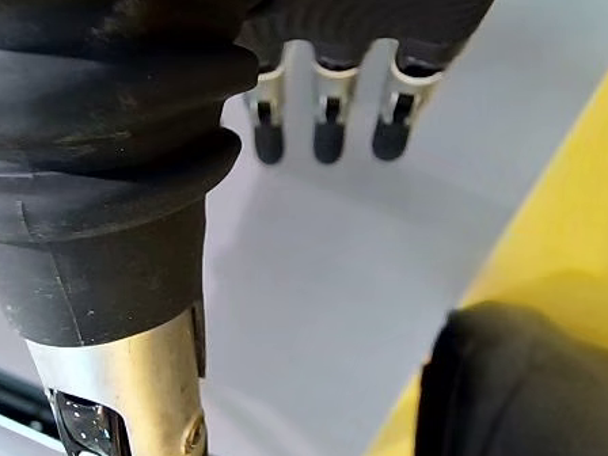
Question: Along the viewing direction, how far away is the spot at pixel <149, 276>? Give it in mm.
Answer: It's 63 mm away.

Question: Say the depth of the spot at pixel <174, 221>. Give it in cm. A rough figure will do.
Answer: The camera is 6 cm from the spot at pixel <174, 221>.

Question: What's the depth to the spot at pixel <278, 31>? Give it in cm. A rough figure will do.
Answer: That's 8 cm.

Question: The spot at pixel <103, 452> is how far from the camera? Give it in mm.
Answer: About 76 mm.

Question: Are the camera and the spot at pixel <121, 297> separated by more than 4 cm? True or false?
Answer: true

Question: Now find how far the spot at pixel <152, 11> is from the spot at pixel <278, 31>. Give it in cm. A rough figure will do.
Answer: roughly 4 cm

